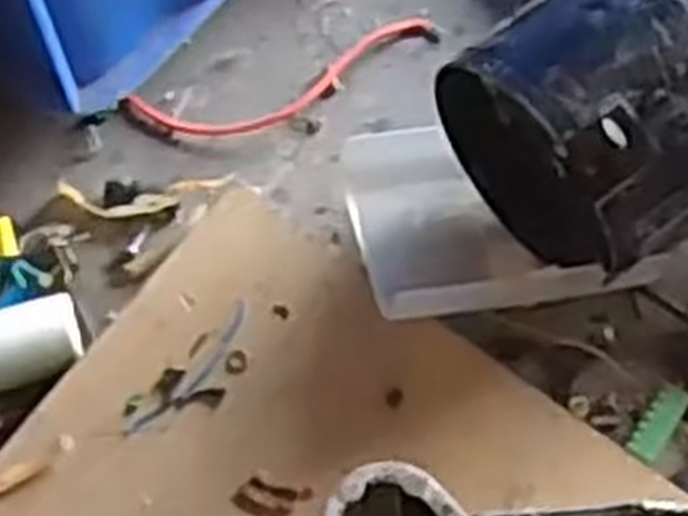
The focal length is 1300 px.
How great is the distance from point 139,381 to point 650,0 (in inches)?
9.44

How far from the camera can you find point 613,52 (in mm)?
456

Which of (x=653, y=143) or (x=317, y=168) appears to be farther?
(x=317, y=168)

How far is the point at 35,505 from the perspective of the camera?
491mm

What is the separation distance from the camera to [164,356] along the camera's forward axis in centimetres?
51.6

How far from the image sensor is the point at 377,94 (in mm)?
590

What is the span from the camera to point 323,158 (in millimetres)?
575

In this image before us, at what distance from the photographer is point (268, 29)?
1.974ft

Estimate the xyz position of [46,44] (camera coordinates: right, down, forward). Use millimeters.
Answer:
(-112, -80, 486)

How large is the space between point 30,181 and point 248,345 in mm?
128

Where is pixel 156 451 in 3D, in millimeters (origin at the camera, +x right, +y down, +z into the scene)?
(-72, 74, 499)

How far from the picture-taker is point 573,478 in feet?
1.635

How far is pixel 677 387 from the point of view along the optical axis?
1.749ft

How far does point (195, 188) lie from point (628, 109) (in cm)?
19.9

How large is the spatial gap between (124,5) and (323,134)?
0.361 ft

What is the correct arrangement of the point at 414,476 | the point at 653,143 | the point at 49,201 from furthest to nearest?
the point at 49,201 → the point at 653,143 → the point at 414,476

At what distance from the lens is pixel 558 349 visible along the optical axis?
54.3 cm

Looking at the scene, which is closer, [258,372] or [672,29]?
[672,29]

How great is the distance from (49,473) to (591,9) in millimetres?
265

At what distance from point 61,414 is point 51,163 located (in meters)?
0.122

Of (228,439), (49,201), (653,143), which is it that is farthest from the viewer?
(49,201)

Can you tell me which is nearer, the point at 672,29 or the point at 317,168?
the point at 672,29

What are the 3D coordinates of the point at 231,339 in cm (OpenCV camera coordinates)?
(-4.5, 3.2, 52.0)
